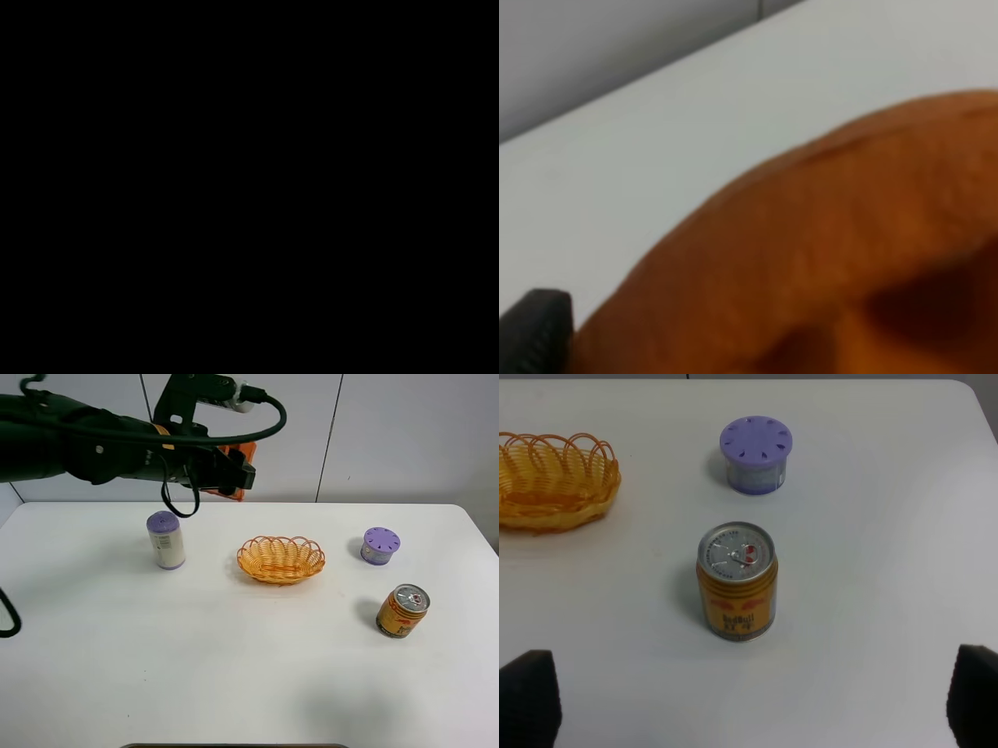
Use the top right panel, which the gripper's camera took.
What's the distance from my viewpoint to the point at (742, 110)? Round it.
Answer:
Roughly 49 cm.
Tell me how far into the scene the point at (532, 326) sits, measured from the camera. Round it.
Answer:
Estimated at 10 cm.
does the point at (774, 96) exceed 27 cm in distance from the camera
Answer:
yes
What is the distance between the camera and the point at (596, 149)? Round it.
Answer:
I'd estimate 47 cm.
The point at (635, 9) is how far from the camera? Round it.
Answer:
Depth: 48 cm.
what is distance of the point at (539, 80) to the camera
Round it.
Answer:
I'd say 47 cm.
